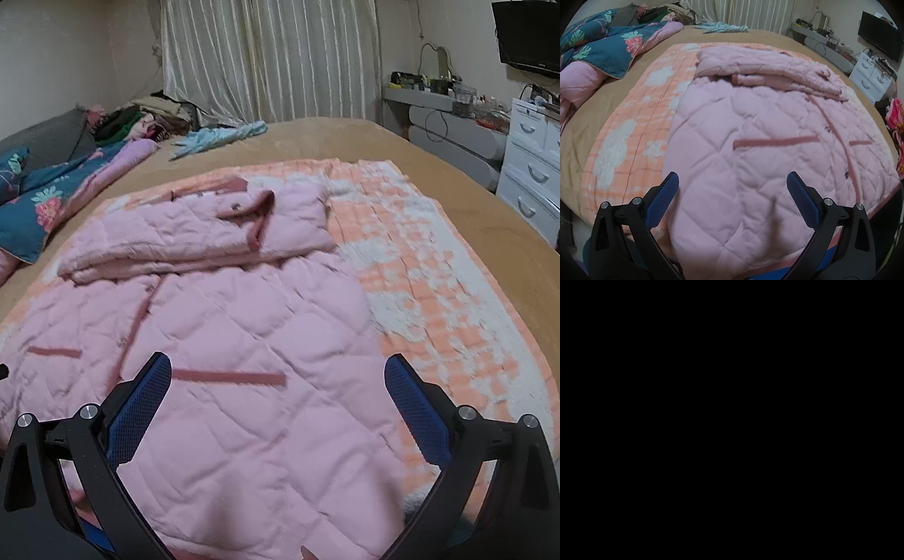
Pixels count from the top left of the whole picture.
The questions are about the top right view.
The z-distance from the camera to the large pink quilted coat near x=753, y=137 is 17.6 centimeters.
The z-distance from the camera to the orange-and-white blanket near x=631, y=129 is 20.3 centimeters.
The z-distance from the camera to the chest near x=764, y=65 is 26.0 centimeters.
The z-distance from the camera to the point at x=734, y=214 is 12.2 centimeters.
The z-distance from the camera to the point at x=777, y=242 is 10.9 centimeters.
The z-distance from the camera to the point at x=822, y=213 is 5.5 centimeters.
